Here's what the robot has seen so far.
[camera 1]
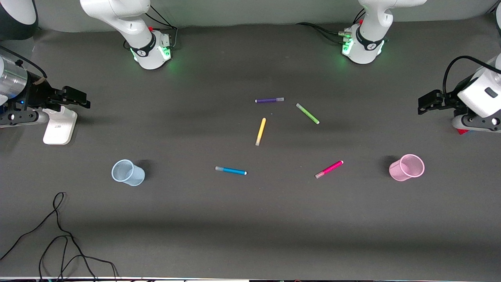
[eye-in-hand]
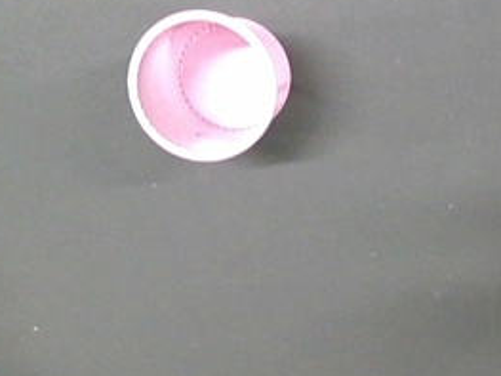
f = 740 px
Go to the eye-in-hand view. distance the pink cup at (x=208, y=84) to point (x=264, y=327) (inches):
7.6
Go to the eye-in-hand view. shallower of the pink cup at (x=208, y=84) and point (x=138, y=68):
point (x=138, y=68)
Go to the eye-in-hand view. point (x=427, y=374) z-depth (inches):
22.9
